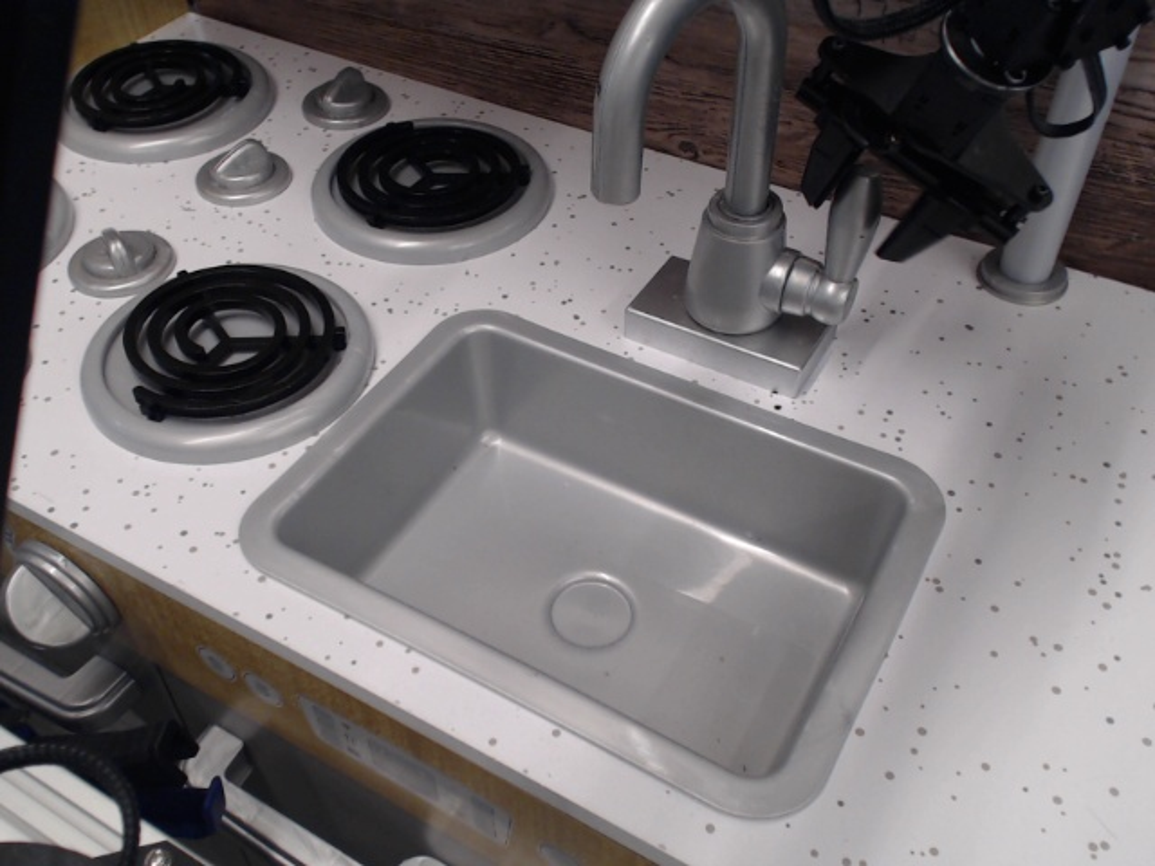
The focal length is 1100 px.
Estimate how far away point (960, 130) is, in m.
0.393
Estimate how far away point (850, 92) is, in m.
0.420
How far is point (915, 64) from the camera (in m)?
0.417
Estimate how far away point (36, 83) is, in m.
0.125
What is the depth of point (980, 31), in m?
0.360
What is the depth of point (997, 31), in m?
0.355
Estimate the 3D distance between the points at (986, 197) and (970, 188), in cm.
1.1
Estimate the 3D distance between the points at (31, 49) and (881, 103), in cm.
34.3
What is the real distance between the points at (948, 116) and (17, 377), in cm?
33.9
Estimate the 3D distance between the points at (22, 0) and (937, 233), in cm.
37.5
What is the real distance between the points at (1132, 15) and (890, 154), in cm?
10.2
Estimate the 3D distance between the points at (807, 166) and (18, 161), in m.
0.366
